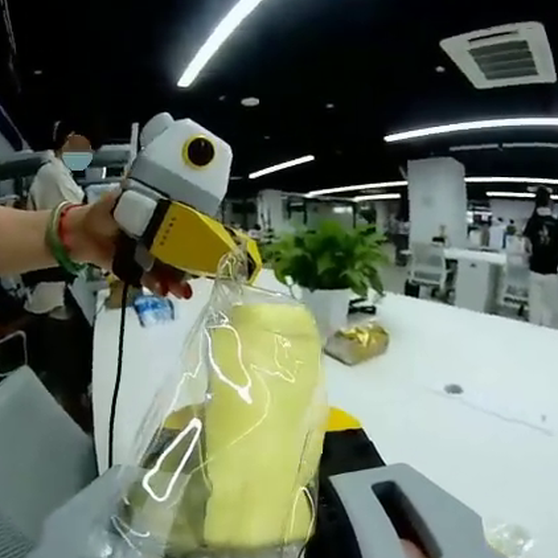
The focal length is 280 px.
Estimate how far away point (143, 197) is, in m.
0.136
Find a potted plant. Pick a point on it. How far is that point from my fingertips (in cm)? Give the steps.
Where the fingertips would meet: pixel (284, 394), depth ≈ 12.8 cm
Potted plant: pixel (331, 261), depth ≈ 71.5 cm
Forward = object depth - fingertip depth = 71.5 - 12.8 = 58.7 cm
Right of the fingertips ≈ 17.1 cm
Down from the fingertips ≈ -10.6 cm
Straight-line distance = √(forward² + right² + down²) = √(58.7² + 17.1² + (-10.6)²) = 62.1 cm
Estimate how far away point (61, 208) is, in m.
0.217
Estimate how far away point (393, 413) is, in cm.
40.0
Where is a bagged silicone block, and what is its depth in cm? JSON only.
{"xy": [220, 495], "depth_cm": 5.5}
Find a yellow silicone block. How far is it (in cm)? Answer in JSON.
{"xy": [266, 406], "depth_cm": 7.4}
